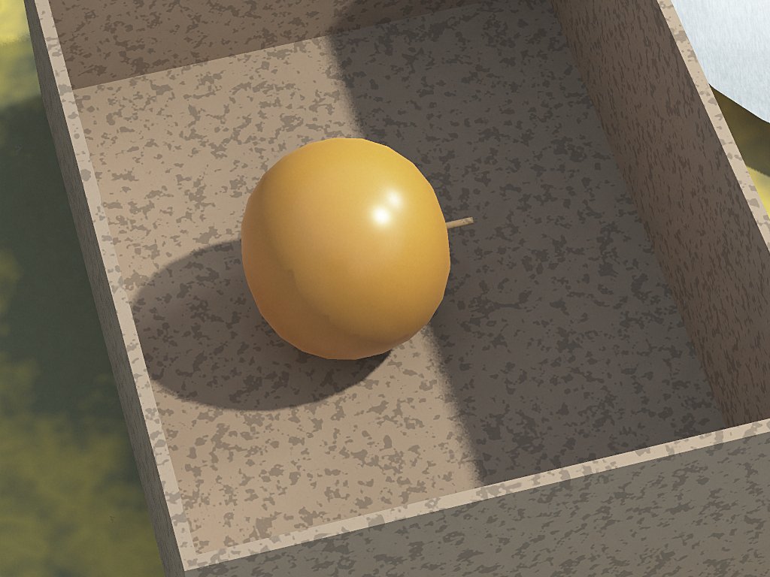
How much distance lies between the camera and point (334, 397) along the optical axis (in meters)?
1.004

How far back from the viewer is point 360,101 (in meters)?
1.087

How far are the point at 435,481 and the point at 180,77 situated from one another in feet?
0.682

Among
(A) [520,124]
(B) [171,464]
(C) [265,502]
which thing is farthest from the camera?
(A) [520,124]

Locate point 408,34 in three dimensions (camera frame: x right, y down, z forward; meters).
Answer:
(0.009, -0.096, 1.107)

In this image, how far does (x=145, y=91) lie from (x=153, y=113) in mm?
12

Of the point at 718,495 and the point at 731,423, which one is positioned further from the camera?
the point at 731,423

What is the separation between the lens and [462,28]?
1.108 m

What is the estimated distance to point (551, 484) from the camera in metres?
0.838

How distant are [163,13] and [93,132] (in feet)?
0.168

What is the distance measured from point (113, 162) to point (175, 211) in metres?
0.034

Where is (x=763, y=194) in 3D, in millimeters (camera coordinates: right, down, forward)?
(137, -34, 1057)

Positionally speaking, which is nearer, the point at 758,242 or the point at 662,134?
the point at 758,242

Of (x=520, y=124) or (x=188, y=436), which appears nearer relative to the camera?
(x=188, y=436)

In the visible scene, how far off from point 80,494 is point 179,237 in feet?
0.368

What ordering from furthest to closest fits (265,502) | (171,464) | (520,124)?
(520,124), (265,502), (171,464)

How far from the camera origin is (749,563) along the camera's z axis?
0.901m

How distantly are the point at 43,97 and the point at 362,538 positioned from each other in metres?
0.312

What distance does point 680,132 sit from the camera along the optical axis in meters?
0.962

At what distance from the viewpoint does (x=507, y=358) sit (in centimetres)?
101.1

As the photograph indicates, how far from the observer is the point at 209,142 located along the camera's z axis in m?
1.077

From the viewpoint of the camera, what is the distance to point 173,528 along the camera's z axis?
2.731 feet

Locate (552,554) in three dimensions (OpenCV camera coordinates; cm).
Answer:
(5.0, 7.9, 86.7)
